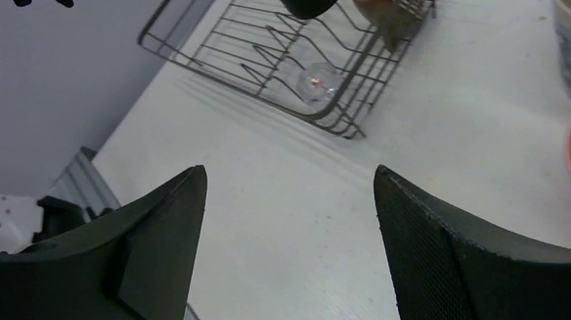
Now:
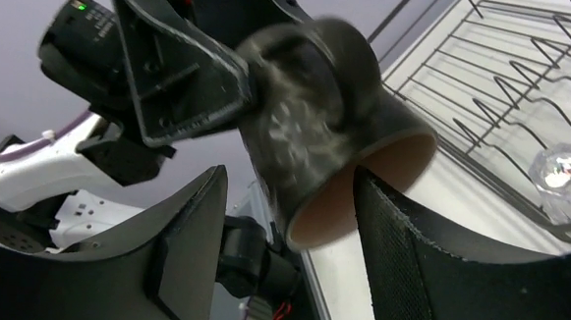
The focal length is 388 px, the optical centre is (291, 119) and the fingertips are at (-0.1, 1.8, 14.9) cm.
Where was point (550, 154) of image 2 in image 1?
[308, 74]
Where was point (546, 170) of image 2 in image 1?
[306, 85]
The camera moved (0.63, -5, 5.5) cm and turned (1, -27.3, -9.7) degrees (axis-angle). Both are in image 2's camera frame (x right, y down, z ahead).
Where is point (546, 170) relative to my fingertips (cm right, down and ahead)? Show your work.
Match in image 1: (306, 85)
Lens distortion: small
Without the rotation = (306, 85) rotated by (-1, 27.3, 9.7) degrees = (516, 108)
Shift in y = 108 - 170 = -62 px
Pixels from centre = 108 - 119 = -11 px
Depth = (focal length * move down - pixels from centre * move ahead) / shift = (388 * (-5) - (-11) * 5.5) / (-62) = (-1940 - (-60.5)) / (-62) = -1879.5 / (-62) = 30.3 cm
Right of the camera: about 20.2 cm
Down from the camera: about 4.0 cm
Offset = (right, down, depth) - fingertips = (20.2, 4.0, 30.3) - (-0.1, 1.8, 14.9) = (20.3, 2.2, 15.4) cm
Between the fingers? no
